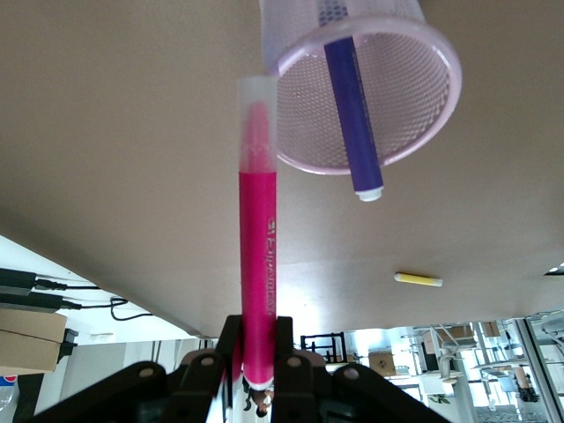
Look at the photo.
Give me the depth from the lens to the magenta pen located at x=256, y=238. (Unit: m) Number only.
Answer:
0.133
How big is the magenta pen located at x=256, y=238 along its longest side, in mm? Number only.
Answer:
128
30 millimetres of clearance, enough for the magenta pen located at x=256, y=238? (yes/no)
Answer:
Yes
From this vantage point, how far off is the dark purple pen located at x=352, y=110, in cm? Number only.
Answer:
16.0
